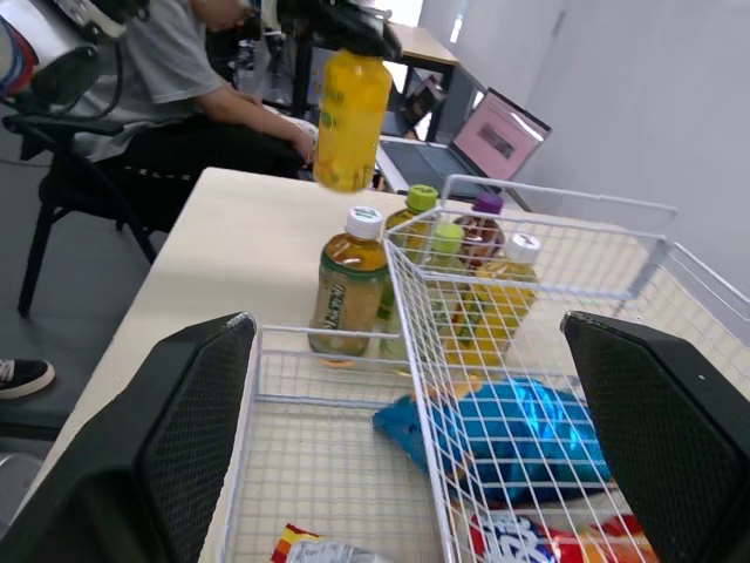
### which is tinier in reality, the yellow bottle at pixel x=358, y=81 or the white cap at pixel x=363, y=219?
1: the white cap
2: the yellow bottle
1

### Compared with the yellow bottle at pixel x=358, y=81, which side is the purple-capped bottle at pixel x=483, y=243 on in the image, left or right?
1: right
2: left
1

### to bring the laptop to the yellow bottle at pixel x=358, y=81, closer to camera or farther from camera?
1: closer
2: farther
1

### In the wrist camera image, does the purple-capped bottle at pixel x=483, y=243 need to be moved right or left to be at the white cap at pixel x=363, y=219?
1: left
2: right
1

